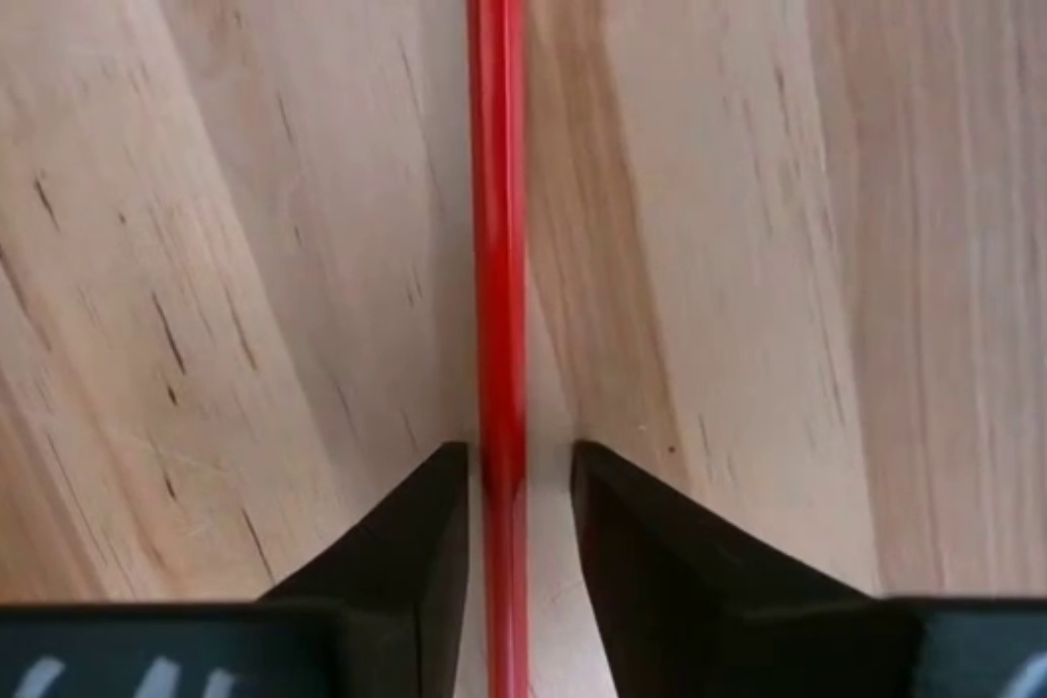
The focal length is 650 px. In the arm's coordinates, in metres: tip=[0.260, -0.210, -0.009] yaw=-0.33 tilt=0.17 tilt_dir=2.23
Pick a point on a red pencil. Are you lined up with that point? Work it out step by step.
Red pencil: pixel (488, 76)
Spot straight below the gripper: (529, 466)
Error right in the image ≈ -0.007 m
Error up in the image ≈ 0.061 m
Image right, in the arm's axes = (cos(yaw), sin(yaw)) = (cos(-0.33), sin(-0.33)) = (0.946, -0.324)
Image up, in the arm's axes = (-sin(yaw), cos(yaw)) = (0.324, 0.946)
Move = error right * image right + error up * image up = -0.007 * (0.946, -0.324) + 0.061 * (0.324, 0.946) = (0.013, 0.060) m
Target = tip + move = (0.260, -0.210) + (0.013, 0.060) = (0.273, -0.150) m
Length of the move = sqrt(0.013^2 + 0.060^2) = 0.061 m
Lined up (within 0.02 m)? 0.061 >= 0.02, so no
